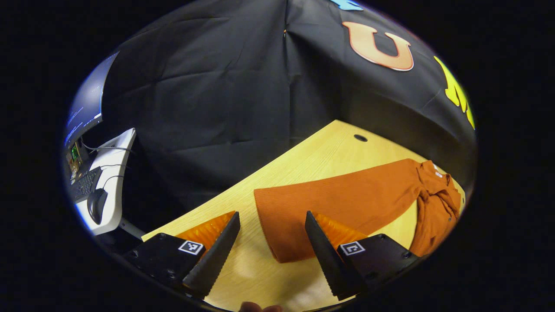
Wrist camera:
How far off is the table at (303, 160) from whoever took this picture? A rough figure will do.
Approximately 12 inches
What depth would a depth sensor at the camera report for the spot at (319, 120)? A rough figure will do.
Approximately 23 inches
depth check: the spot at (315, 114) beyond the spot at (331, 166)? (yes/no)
Yes
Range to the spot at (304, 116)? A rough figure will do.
Approximately 23 inches
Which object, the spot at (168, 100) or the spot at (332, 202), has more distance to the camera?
The spot at (168, 100)
